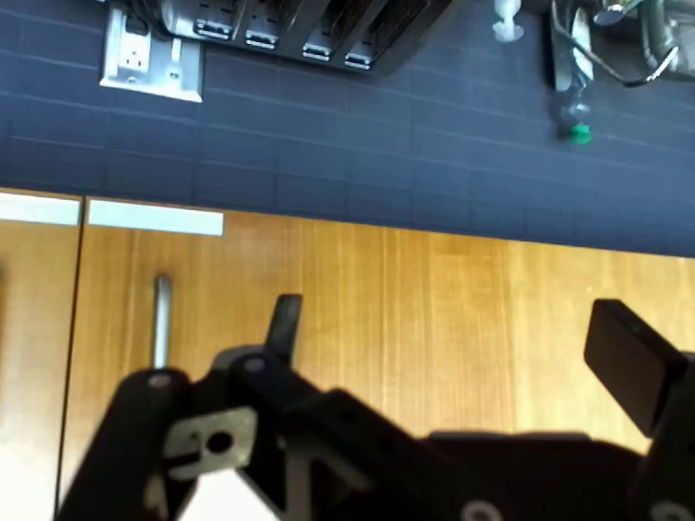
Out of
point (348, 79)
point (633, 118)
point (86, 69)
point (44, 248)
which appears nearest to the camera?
point (44, 248)

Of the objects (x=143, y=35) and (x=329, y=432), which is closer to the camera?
(x=329, y=432)

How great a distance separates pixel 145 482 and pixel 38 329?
9.97 inches

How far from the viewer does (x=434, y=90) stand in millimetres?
776

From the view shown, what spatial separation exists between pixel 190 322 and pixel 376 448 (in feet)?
0.828

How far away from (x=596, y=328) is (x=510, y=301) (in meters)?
0.258

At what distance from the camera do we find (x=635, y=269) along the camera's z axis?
1.529 feet

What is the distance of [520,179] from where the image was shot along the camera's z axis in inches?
31.83

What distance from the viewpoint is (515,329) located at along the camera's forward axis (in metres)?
0.408

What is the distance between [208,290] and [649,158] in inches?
33.89

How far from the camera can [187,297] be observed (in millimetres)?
318

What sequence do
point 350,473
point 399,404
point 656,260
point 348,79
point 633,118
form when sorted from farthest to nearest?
1. point 633,118
2. point 348,79
3. point 656,260
4. point 399,404
5. point 350,473

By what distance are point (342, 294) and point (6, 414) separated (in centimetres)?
20.0

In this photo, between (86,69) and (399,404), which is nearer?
(399,404)

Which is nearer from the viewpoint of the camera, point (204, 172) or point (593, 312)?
point (593, 312)

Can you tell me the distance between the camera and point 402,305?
370mm

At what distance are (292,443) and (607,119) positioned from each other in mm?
946

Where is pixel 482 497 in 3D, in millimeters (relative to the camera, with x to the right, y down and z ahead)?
(18, 32, 71)

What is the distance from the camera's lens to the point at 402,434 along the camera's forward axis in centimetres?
8.8

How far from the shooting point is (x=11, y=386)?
11.20 inches

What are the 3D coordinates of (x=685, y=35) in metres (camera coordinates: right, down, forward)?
(0.508, -0.338, 0.794)

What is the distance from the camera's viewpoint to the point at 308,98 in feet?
2.318

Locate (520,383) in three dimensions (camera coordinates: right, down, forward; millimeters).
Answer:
(130, 93, 400)
